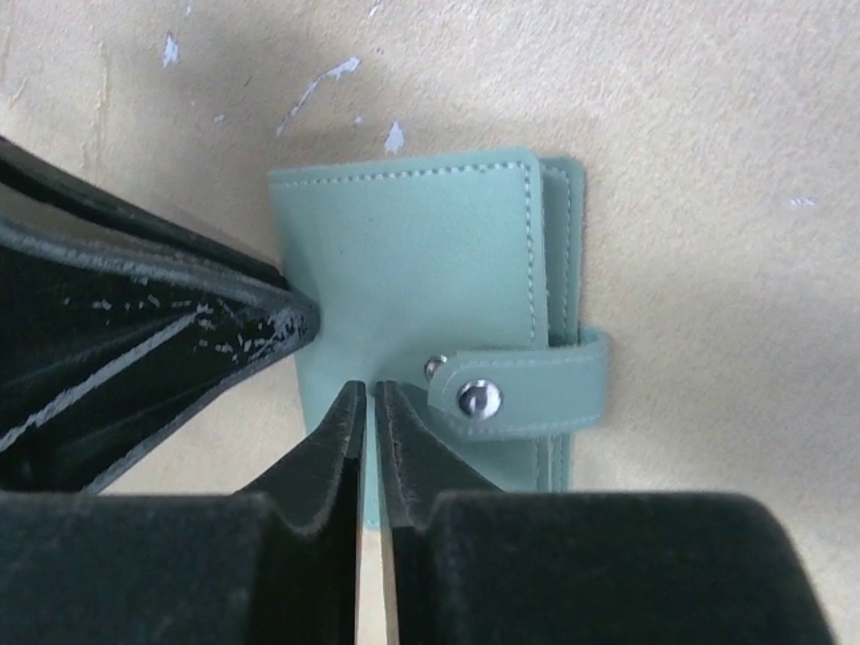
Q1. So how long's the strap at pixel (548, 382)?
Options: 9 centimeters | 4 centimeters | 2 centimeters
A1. 4 centimeters

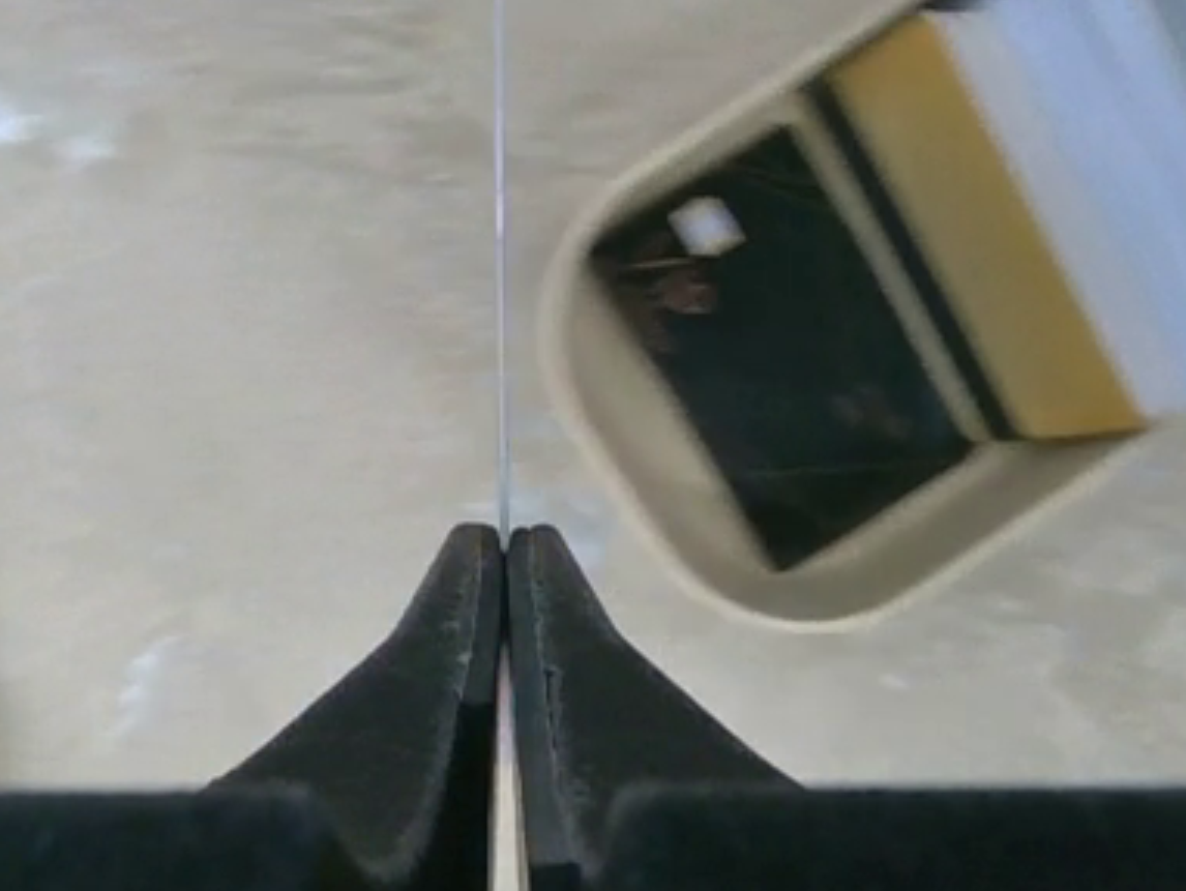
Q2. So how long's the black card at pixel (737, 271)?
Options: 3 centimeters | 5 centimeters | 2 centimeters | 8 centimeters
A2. 8 centimeters

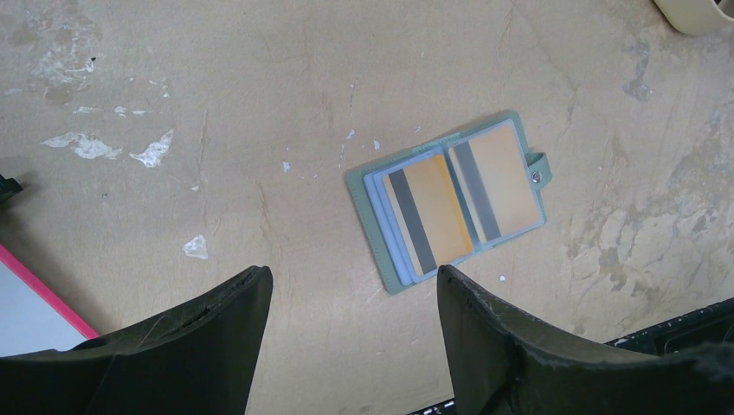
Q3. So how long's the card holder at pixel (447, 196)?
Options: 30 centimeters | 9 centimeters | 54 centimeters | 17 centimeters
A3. 17 centimeters

